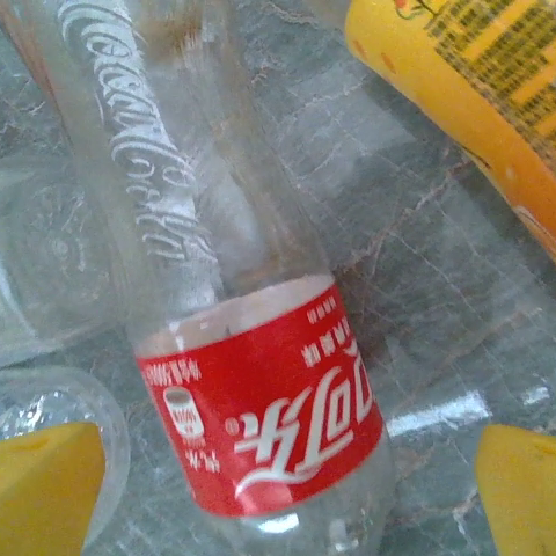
The side of the gripper that the yellow-orange labelled bottle @ (516, 129) is on is the right.
To be level with the red-labelled Coca-Cola bottle @ (260, 429), the gripper must still advance 1 cm.
In the tool frame, the up-or-down offset from the tool line to the yellow-orange labelled bottle @ (516, 129) is 6 cm up.
